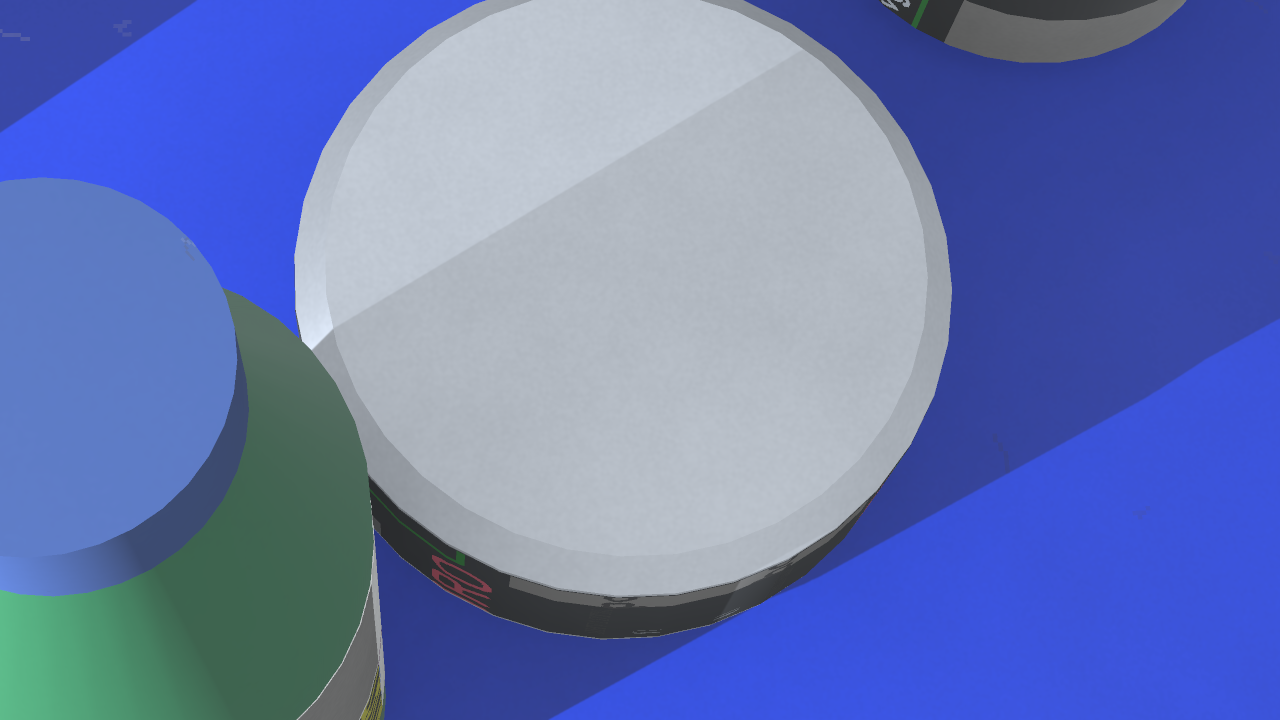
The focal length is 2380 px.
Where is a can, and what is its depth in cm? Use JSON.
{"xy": [622, 306], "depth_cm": 30.1}
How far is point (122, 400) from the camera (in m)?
0.178
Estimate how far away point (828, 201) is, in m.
0.308
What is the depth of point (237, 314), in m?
0.215
